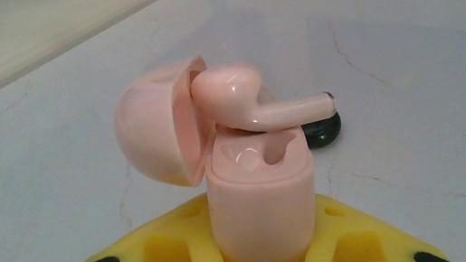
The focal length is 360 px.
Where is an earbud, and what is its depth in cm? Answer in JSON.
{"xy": [229, 92], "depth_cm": 7.3}
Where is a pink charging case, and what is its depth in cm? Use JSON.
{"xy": [259, 172], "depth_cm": 6.2}
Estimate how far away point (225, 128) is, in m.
0.079
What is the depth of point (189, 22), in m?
0.583
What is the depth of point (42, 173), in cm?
33.2
